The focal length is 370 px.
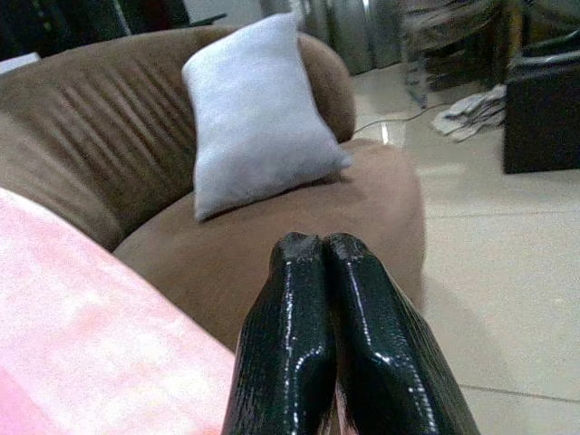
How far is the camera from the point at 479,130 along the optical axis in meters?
1.483

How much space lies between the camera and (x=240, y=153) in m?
0.628

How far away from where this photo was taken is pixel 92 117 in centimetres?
74.9

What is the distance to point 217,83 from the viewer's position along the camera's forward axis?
70.2 centimetres

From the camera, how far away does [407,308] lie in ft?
0.217

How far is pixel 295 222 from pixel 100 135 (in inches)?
18.36

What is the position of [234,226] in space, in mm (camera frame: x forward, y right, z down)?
(608, -90, 20)

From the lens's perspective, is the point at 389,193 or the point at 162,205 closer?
the point at 389,193

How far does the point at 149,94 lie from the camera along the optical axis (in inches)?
32.22

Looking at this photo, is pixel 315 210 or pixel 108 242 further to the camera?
pixel 108 242

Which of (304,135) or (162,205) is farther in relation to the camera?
(162,205)

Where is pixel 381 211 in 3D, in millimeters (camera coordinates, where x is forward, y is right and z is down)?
(576, 147, -3)

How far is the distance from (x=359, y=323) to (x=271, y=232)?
19.60 inches

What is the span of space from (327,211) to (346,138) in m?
0.356

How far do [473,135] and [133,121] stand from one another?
127.7 cm

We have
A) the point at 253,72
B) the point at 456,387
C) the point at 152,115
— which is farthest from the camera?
the point at 152,115

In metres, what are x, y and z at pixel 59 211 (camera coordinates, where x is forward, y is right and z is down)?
(0.630, -0.394, -0.004)

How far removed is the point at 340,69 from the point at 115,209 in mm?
577

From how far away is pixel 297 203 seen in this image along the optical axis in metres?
0.614

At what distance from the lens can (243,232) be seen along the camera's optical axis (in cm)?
58.0

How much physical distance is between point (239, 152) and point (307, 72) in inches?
11.88

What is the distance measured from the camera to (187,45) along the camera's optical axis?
876 mm

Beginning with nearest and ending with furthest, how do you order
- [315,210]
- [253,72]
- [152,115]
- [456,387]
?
[456,387]
[315,210]
[253,72]
[152,115]
